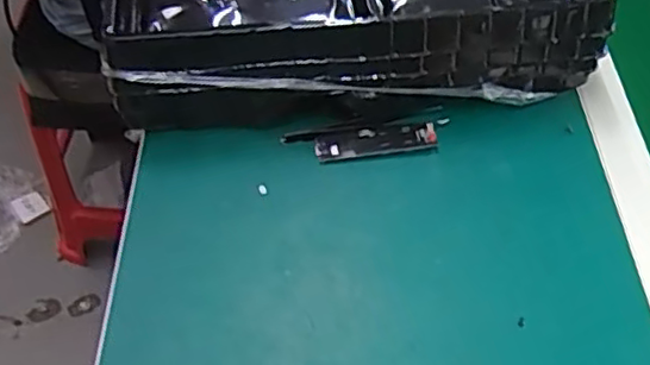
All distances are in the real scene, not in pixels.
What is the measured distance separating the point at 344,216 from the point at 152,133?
6.42 inches

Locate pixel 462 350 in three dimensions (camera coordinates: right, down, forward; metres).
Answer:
(0.087, 0.105, 0.451)

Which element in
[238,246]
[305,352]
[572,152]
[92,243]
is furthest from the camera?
[92,243]

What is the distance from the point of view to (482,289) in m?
0.476

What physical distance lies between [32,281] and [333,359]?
108.3 centimetres

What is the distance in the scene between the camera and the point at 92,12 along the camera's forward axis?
3.227ft

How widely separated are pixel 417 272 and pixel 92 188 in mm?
1078

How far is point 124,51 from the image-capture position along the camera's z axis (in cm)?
51.7

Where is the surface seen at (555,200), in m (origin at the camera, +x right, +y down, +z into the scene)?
(0.171, 0.014, 0.523)

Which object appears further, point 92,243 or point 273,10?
point 92,243

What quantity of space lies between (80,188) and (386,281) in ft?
3.536

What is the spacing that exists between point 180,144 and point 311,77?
113mm

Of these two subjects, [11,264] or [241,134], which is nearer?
[241,134]

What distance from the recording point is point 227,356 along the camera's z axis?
451mm

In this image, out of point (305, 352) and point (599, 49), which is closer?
point (305, 352)

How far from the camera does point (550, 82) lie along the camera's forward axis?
0.564m

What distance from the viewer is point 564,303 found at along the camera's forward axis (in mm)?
470

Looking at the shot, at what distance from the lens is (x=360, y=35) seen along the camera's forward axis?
20.32 inches

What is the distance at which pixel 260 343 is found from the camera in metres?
0.458

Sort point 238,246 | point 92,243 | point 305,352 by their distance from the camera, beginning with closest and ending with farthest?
point 305,352 → point 238,246 → point 92,243

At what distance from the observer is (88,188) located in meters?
1.439

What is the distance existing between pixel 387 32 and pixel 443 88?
73 millimetres

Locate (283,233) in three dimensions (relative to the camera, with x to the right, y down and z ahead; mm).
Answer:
(-27, 35, 507)
